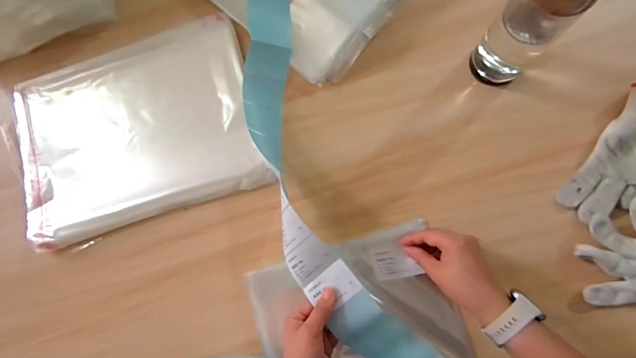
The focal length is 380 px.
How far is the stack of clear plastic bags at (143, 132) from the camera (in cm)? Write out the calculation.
Opposite edges: (21, 167), (242, 99)
Real span ≈ 33.2 cm
Apparent span = √((242 − 21)² + (167 − 99)²) = 231 px
Distance from the camera = focal length × real span ÷ apparent span = 380 × 33.2 ÷ 231 = 54.6 cm
